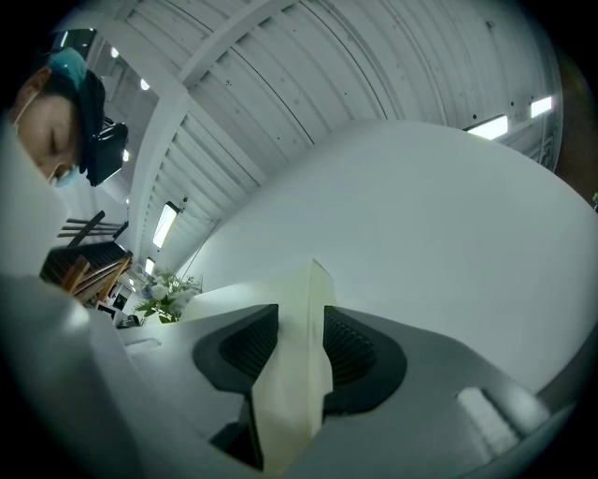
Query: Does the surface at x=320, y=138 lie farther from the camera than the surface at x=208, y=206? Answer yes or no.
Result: no
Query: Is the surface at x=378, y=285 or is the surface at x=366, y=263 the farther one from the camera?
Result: the surface at x=366, y=263
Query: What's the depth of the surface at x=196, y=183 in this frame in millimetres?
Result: about 1463 mm
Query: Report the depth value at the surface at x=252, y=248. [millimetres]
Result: about 469 mm
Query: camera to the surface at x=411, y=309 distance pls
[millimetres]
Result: about 118 mm
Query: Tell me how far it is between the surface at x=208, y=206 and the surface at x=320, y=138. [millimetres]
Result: about 1612 mm
